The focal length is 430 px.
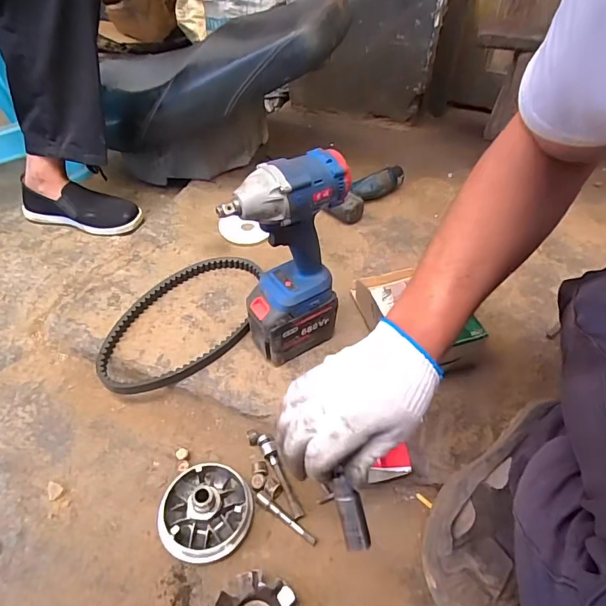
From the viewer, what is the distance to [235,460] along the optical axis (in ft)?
1.84

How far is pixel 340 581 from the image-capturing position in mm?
469

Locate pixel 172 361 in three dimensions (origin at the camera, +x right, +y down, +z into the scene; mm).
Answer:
(-192, 84, 630)

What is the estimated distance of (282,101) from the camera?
129.0 centimetres

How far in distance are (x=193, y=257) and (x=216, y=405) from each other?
290 millimetres

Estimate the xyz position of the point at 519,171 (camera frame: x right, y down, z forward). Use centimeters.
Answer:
(18.0, -11.1, 36.3)

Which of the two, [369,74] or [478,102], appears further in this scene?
[478,102]

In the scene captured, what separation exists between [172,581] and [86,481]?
16.5 centimetres

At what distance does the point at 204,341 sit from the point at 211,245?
0.22 m

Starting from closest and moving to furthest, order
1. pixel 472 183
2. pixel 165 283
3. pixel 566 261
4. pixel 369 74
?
pixel 472 183 < pixel 165 283 < pixel 566 261 < pixel 369 74

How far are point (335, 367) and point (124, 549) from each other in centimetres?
32.0

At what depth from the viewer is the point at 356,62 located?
1.06 m

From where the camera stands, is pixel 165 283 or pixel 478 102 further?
pixel 478 102

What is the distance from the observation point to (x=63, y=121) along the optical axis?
738 millimetres

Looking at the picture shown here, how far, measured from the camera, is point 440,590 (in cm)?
44.3

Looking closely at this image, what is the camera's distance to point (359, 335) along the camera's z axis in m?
0.66

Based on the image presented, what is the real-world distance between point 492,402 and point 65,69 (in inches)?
32.31

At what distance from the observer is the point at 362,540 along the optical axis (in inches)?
15.47

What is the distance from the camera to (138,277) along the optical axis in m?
0.74

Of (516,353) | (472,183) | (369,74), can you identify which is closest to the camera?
(472,183)

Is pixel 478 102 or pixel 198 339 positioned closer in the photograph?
pixel 198 339

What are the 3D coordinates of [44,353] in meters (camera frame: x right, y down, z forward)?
(-0.407, 0.077, 0.669)
